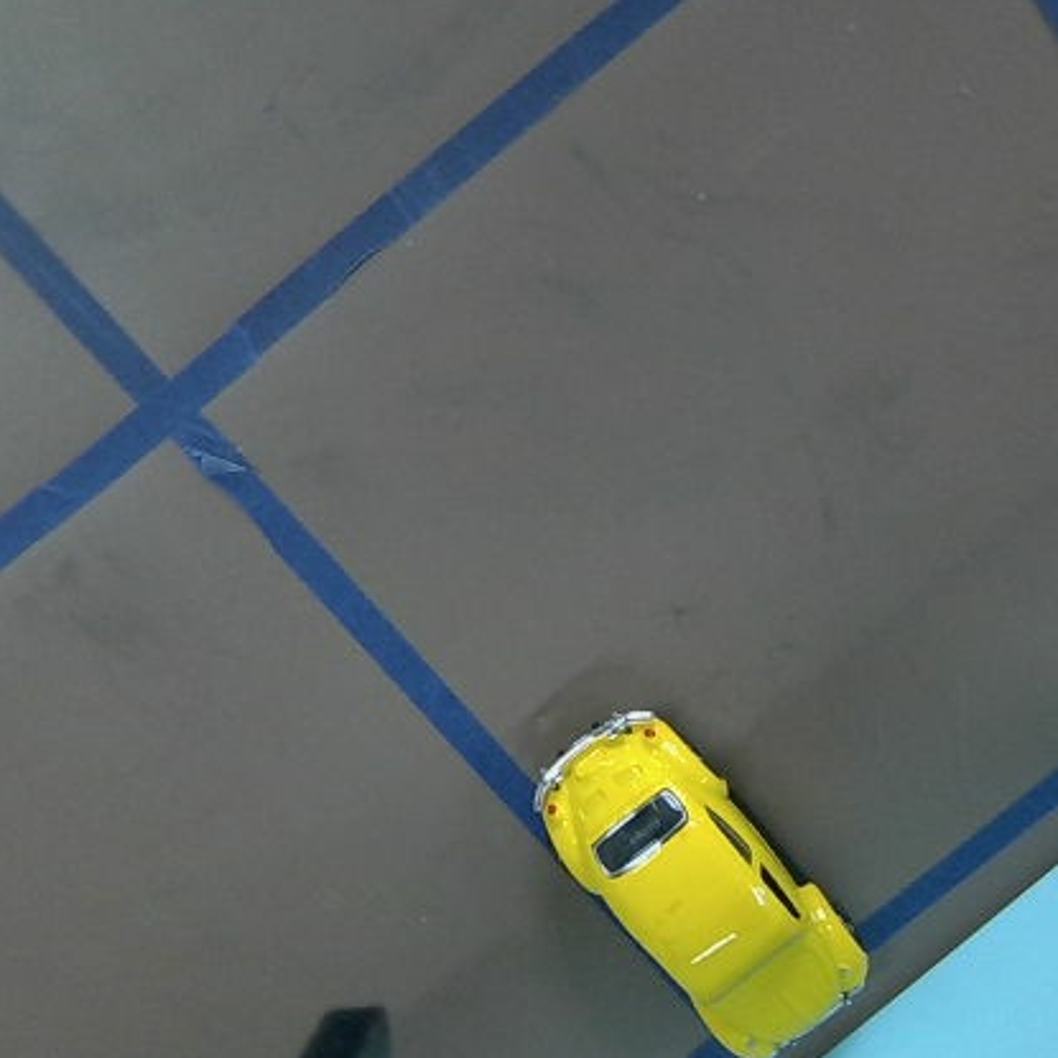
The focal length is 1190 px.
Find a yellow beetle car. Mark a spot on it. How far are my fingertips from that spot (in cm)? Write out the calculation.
Where the fingertips would meet: at (742, 1026), depth: about 16.0 cm
Yellow beetle car: at (646, 827), depth: about 29.8 cm
Ahead = object depth - fingertip depth = 29.8 - 16.0 = 13.8 cm
Right of the fingertips: about -1.4 cm
Down from the fingertips: about 0.0 cm
Straight-line distance = sqrt(ahead^2 + right^2 + down^2) = sqrt(13.8^2 + (-1.4)^2 + 0.0^2) = 13.9 cm
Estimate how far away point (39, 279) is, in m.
0.288
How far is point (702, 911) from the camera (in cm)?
29.9
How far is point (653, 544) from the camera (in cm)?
31.9
